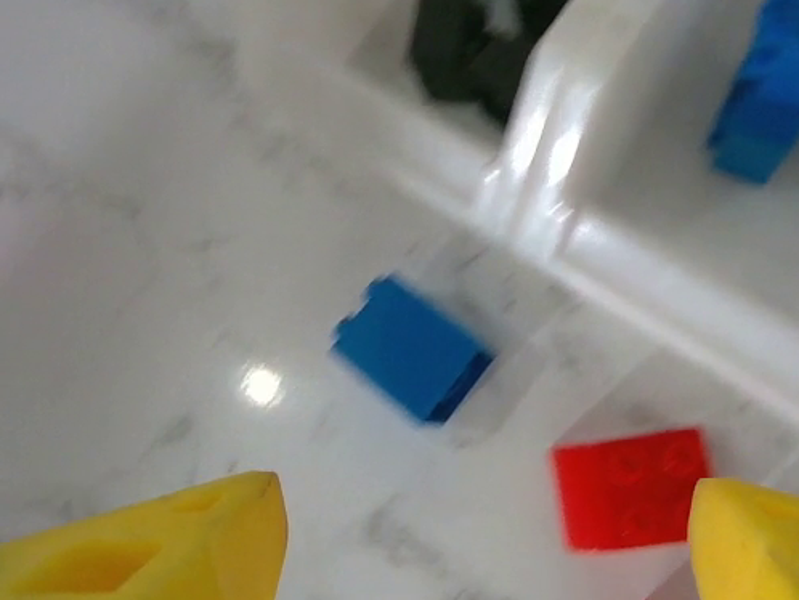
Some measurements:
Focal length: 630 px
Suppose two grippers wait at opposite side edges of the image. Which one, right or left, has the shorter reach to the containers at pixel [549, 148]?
Right.
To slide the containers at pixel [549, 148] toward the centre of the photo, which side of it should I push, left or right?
Right.
